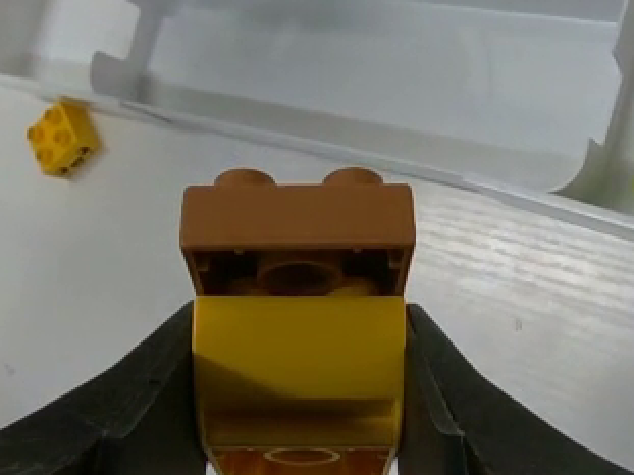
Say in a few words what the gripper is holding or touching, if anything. Brown and yellow toy bricks
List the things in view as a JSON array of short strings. ["brown toy brick", "yellow toy brick", "small yellow studded brick", "white tray", "white tabletop", "black gripper fingers"]
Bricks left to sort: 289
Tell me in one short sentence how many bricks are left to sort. There are 289 bricks left to sort.
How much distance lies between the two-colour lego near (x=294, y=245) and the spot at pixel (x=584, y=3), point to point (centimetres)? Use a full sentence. Measured point to point, the two-colour lego near (x=294, y=245) and the spot at pixel (x=584, y=3) are 25.2 centimetres apart.
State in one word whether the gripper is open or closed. Closed
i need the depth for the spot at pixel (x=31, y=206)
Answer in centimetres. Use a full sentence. Seen from the camera, the spot at pixel (x=31, y=206) lies at a depth of 48.7 centimetres.
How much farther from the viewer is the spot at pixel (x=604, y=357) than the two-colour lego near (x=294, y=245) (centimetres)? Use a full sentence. How much farther the spot at pixel (x=604, y=357) is than the two-colour lego near (x=294, y=245) from the camera: 20.2 centimetres.
